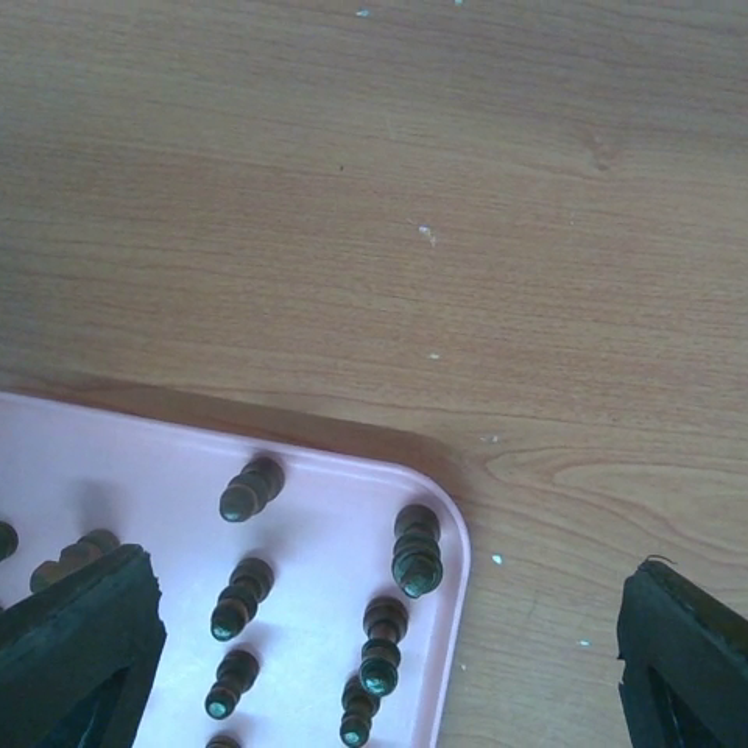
> How far to the left or right of where the gripper is pointing is the pink tray at <52, 468>? No need to be exact.
left by 139 mm
> would 300 mm of forward travel leave the gripper short of the pink tray at <52, 468>
(Y/N)
N
